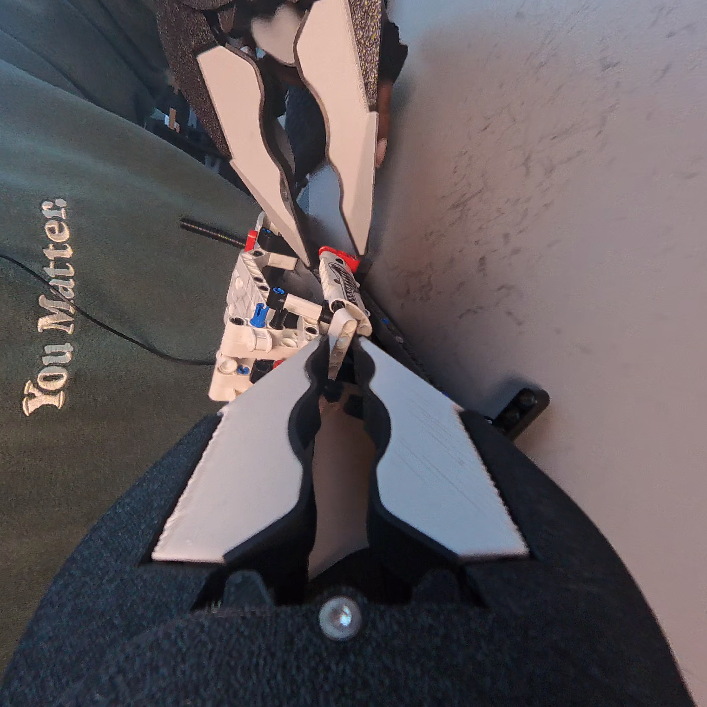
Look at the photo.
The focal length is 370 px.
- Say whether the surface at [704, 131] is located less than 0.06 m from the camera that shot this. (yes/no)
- no
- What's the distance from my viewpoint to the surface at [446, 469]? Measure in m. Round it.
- 0.08 m
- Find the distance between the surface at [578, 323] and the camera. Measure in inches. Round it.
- 5 in
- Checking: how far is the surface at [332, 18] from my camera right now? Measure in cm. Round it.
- 16 cm
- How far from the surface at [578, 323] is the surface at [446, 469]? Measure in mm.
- 81 mm
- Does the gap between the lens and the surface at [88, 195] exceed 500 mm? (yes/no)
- no
